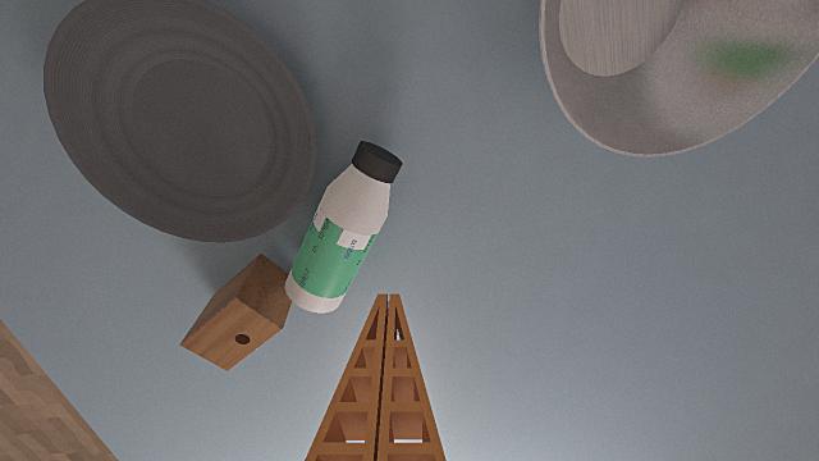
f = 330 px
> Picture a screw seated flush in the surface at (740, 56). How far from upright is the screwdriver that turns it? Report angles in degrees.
58
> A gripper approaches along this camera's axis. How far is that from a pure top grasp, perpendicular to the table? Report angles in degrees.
29
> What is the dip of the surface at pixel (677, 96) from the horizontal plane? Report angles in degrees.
57
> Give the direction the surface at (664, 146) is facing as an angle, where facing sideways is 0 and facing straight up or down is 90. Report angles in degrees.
22
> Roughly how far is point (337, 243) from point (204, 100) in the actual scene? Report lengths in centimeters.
11.9
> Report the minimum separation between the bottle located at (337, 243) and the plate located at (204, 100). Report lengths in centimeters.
1.0
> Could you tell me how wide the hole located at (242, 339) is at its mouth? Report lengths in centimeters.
1.0
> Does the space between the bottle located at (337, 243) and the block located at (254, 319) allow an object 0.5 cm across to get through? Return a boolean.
true
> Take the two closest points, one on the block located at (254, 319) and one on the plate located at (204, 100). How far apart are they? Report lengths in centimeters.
2.3
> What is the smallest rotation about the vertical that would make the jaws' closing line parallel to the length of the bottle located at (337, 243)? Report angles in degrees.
61
